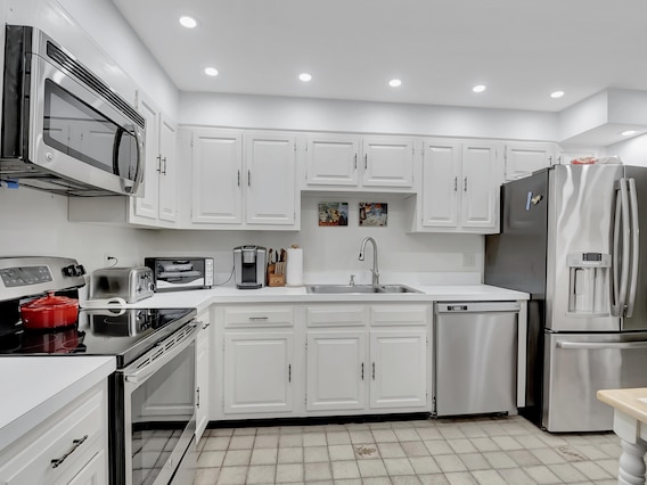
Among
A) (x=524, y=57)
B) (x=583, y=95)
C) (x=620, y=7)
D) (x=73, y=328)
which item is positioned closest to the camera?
(x=73, y=328)

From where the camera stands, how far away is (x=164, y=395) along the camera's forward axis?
1.53 metres

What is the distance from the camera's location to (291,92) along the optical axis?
2834mm

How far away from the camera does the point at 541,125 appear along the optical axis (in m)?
3.15

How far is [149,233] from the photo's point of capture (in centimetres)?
294

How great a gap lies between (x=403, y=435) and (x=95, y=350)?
6.62 ft

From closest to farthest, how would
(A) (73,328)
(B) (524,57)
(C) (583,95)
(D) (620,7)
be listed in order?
1. (A) (73,328)
2. (D) (620,7)
3. (B) (524,57)
4. (C) (583,95)

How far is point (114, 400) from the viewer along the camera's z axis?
3.70ft

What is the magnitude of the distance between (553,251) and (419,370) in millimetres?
1244

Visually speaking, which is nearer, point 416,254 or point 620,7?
point 620,7

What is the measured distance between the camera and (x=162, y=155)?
7.94 feet

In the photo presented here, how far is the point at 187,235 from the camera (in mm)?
3052

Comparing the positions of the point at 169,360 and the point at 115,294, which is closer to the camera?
the point at 169,360

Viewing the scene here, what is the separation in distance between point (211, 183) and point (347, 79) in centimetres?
130

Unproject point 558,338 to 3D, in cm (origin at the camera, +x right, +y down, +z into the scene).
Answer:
(161, 66, 242)

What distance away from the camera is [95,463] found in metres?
1.04

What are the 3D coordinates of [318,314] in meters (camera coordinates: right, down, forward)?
(-0.04, 0.51, 2.51)

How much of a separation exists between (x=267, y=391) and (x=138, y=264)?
135 cm

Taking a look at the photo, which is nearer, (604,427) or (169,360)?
(169,360)

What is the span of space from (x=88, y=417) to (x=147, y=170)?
154 centimetres

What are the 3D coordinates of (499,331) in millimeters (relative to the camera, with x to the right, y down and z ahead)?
(1293, 656, 2603)

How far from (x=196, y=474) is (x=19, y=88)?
1.98 m

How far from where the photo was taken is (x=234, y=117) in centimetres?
286
